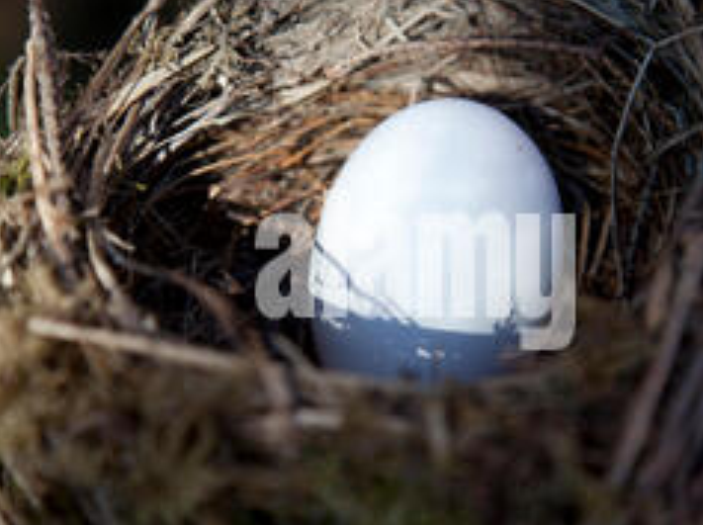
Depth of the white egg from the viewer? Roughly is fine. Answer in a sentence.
The white egg sits about 0.27 meters away.
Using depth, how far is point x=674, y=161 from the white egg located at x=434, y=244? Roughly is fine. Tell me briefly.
~0.04 meters
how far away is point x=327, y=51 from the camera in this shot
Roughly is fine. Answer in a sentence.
Its depth is about 0.31 meters.
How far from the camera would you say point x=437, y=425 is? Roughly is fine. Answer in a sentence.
Its depth is about 0.22 meters.
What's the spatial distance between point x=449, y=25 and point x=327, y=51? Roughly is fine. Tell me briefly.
Close to 0.02 meters.
